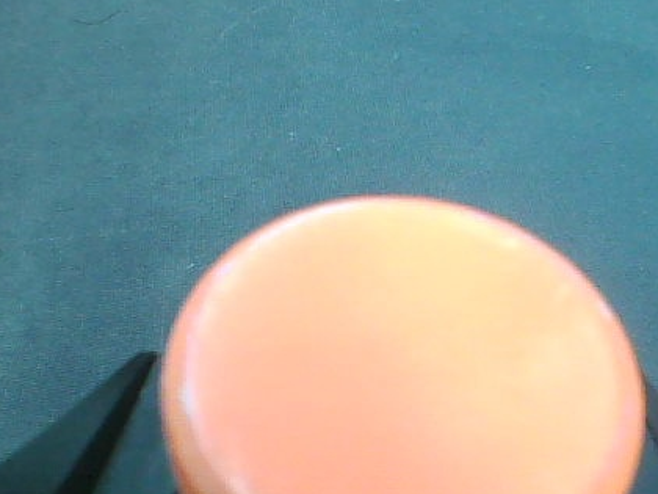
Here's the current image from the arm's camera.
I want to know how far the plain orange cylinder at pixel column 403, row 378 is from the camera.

Looks like 0.078 metres.

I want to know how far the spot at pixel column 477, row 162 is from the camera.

Looks like 0.553 metres.

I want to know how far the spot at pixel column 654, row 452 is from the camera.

Looks like 0.087 metres.

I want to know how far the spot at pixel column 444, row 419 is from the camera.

Looks like 0.075 metres.

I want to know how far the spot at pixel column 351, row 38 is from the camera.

Looks like 0.645 metres.

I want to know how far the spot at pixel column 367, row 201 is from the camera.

Looks like 0.095 metres.

